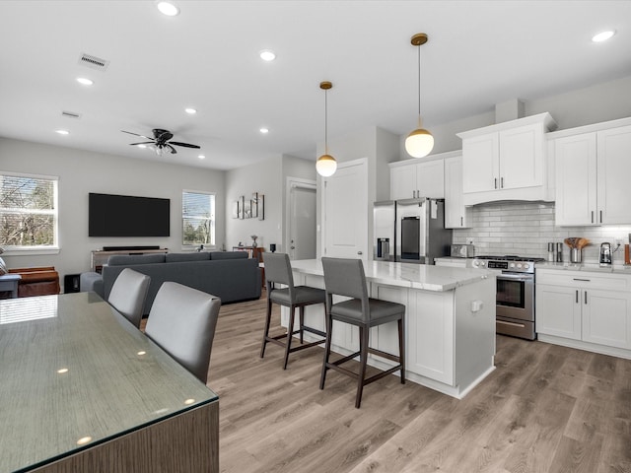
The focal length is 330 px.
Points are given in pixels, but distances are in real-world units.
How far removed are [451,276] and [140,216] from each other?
679 cm

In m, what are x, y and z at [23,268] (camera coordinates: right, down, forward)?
(-5.14, 0.56, 5.79)

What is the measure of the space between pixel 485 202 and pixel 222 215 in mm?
6309

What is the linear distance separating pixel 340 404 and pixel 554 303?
267 centimetres

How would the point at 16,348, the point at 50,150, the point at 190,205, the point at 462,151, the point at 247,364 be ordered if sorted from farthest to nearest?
the point at 190,205, the point at 50,150, the point at 462,151, the point at 247,364, the point at 16,348

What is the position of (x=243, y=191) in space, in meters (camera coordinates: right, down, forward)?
(-1.73, -1.07, 7.89)

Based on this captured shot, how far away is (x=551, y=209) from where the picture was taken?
12.7ft

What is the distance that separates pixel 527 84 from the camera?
3600mm

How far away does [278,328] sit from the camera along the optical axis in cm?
395

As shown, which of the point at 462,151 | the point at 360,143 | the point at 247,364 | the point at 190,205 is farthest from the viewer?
the point at 190,205

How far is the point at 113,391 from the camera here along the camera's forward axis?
0.77 metres

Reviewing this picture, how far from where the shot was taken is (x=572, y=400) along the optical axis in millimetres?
2279

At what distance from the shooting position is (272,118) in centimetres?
475

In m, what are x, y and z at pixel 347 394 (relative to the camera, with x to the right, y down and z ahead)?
(0.23, 1.13, 2.36)

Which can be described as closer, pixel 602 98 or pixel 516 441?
pixel 516 441

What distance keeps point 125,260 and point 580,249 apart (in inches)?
214

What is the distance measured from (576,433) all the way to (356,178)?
394cm

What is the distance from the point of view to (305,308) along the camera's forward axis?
3418 mm

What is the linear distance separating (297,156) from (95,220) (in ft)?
14.1

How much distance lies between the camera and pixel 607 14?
2482 mm

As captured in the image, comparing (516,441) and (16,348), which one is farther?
(516,441)

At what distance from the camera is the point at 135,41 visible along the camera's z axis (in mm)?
2852
